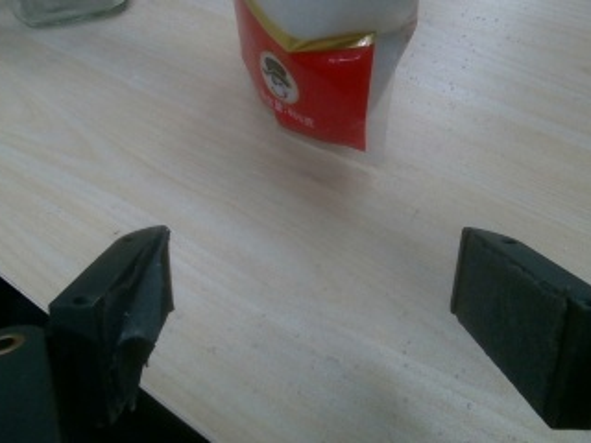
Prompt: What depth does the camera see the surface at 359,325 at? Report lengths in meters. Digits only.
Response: 0.144

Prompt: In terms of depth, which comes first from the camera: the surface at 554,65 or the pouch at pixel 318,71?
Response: pouch at pixel 318,71

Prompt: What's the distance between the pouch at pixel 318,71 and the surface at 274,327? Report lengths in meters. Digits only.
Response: 0.094

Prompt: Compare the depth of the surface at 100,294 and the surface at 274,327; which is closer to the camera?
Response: surface at 100,294

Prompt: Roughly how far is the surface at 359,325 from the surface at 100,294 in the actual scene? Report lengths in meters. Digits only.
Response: 0.100

